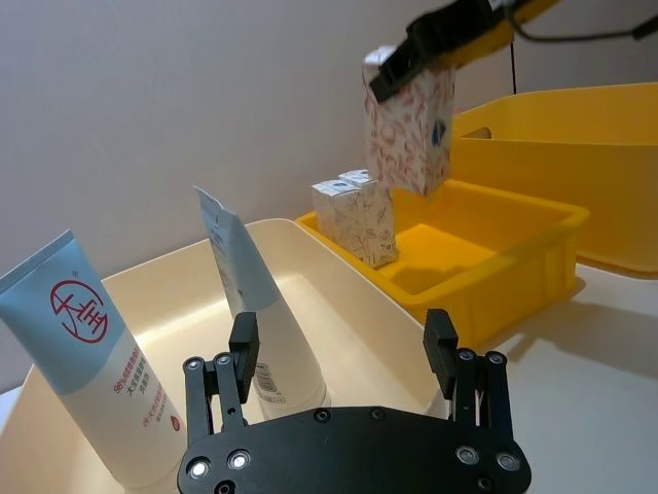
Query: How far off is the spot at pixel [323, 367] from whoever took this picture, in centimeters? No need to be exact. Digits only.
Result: 34
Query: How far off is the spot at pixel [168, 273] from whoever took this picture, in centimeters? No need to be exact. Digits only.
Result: 46
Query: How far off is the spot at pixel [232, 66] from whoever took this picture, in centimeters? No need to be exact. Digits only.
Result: 42
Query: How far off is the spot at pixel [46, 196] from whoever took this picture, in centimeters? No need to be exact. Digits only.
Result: 40
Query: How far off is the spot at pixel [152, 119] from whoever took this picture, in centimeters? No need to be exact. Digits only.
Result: 41
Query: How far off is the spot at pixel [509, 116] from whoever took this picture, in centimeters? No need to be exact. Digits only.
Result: 57
